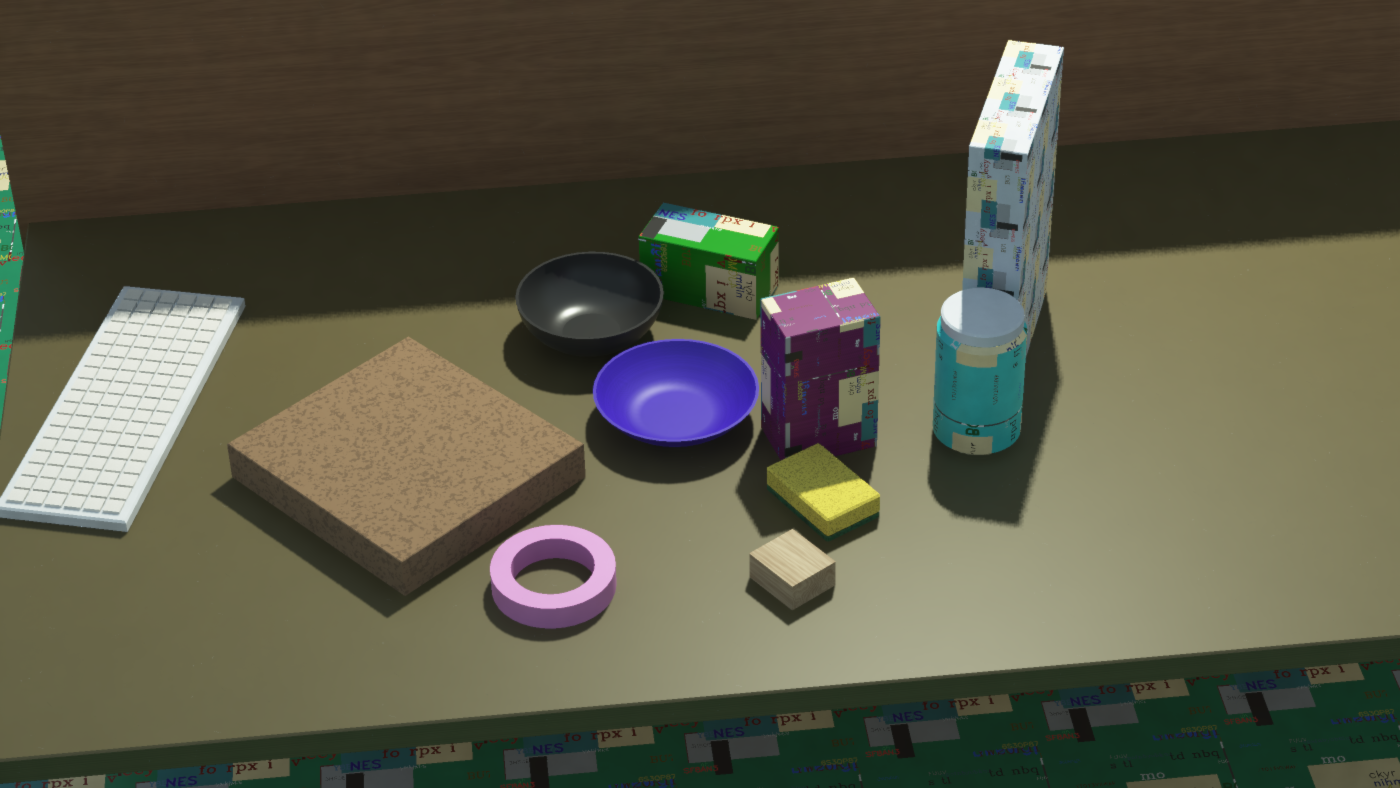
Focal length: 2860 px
Tell me how far into the scene the box at [711, 259] sits, measured from the camera.
=> 9.4ft
Tell me how far into the scene the bowl at [676, 392] sits, measured from the camera.
=> 9.2ft
Tell me how far into the scene point [427, 420] sits, measured from the camera.
=> 8.9ft
Tell me how far into the scene the sponge at [823, 492] sits, measured from the camera.
=> 8.7ft
Tell me how far into the scene point [1356, 2] sits, measured from the camera.
=> 10.1ft
Tell me how far into the scene point [447, 422] sits, measured from the camera.
=> 8.9ft
Point [1341, 624] closer than point [572, 744]?
=> yep
How far does the sponge at [823, 492] sit from point [106, 340]?
=> 2.5ft
